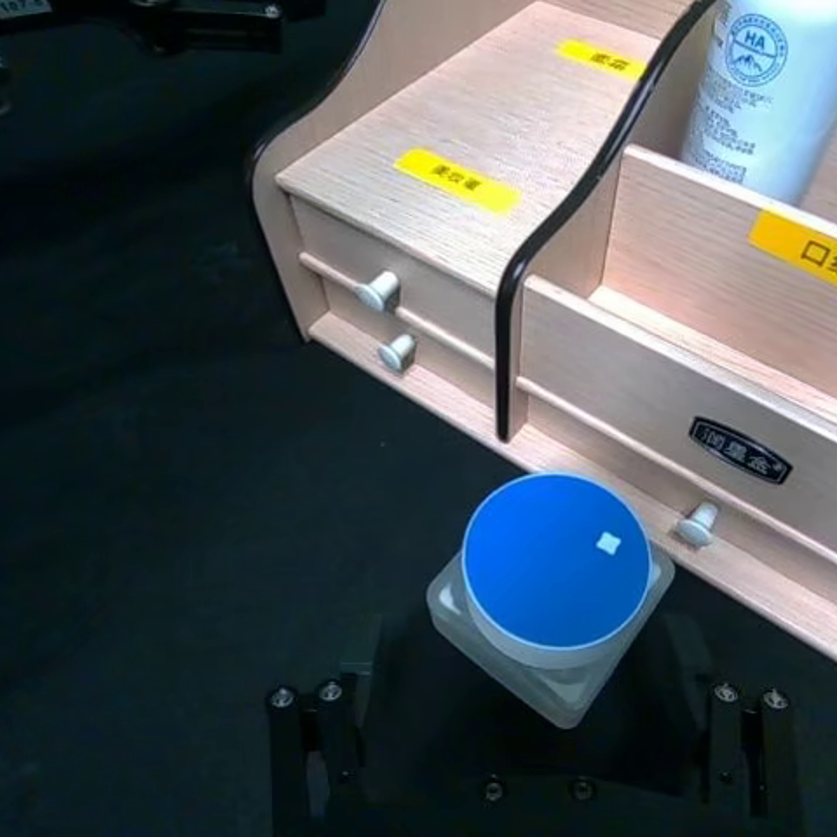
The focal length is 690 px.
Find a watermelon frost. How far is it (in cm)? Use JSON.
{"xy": [557, 578], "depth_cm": 19.0}
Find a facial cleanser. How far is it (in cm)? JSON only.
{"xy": [783, 88], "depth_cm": 18.9}
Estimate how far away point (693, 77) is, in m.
0.237
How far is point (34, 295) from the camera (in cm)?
33.4
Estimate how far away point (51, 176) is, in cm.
38.8
